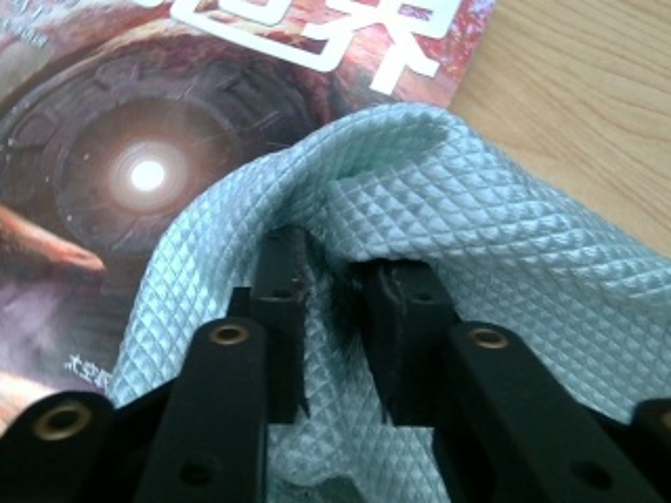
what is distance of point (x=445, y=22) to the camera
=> 15.4 cm
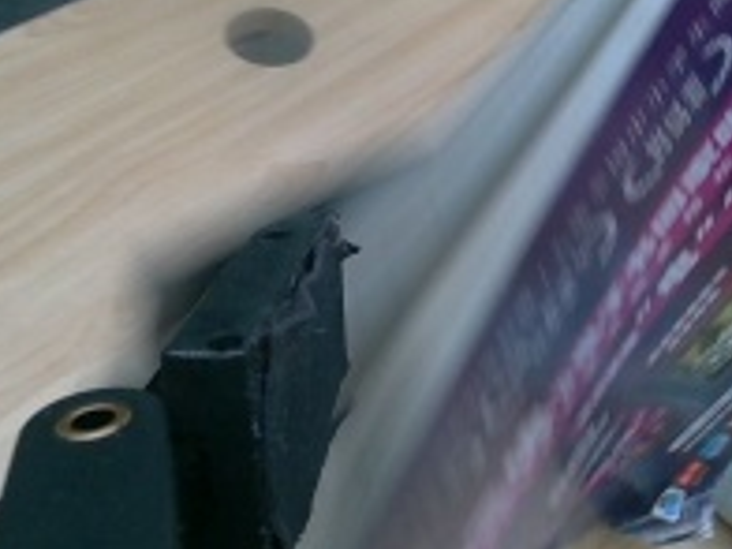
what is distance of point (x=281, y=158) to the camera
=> 42.5 cm
